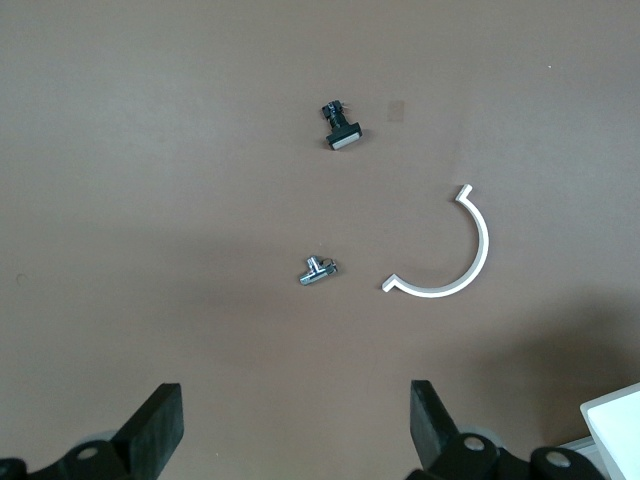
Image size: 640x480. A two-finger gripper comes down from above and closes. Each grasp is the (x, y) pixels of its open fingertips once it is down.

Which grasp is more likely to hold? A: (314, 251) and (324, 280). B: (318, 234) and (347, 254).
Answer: A

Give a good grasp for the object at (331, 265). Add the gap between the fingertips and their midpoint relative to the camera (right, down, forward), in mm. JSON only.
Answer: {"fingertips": [[310, 249], [323, 283]], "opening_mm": 56, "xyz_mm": [-10, 34, 595]}

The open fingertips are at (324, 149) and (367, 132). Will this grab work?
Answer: Yes

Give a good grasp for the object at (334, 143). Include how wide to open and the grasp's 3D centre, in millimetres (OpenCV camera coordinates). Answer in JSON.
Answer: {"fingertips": [[313, 141], [367, 113]], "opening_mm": 86, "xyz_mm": [25, -169, 560]}

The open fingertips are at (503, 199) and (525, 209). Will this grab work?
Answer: No

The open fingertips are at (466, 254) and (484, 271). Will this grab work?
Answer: Yes

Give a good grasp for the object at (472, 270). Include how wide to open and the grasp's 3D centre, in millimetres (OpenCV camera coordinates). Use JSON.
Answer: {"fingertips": [[460, 265], [478, 279]], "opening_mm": 34, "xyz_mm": [215, 42, 570]}

